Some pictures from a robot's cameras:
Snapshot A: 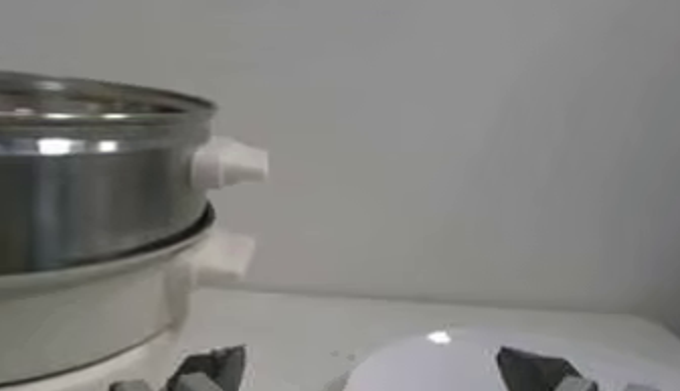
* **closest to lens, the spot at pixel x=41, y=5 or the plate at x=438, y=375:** The plate at x=438, y=375.
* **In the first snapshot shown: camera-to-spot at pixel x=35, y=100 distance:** 20.4 inches.
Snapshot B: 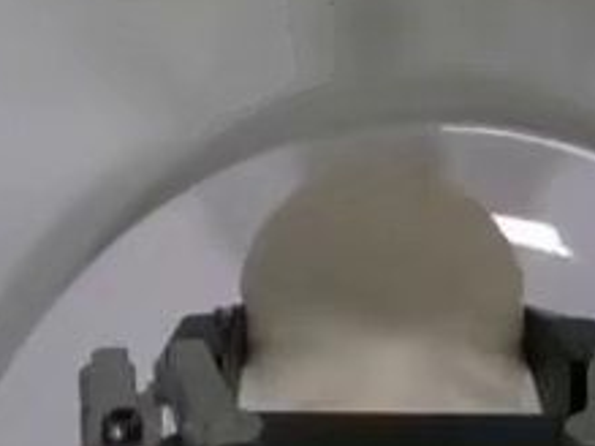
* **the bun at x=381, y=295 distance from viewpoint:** 8.9 inches.
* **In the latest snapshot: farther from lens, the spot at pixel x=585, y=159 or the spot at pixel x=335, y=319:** The spot at pixel x=585, y=159.
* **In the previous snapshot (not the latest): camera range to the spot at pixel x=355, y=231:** 29.1 inches.
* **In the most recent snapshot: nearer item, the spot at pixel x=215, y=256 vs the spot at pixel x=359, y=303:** The spot at pixel x=359, y=303.
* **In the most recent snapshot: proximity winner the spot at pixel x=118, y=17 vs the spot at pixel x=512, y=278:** The spot at pixel x=512, y=278.
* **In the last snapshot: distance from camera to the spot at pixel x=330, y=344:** 8.8 inches.
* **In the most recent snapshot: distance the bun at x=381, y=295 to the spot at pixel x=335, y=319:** 0.5 inches.
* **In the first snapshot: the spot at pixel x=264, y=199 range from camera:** 28.5 inches.
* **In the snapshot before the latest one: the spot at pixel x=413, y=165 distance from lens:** 28.7 inches.
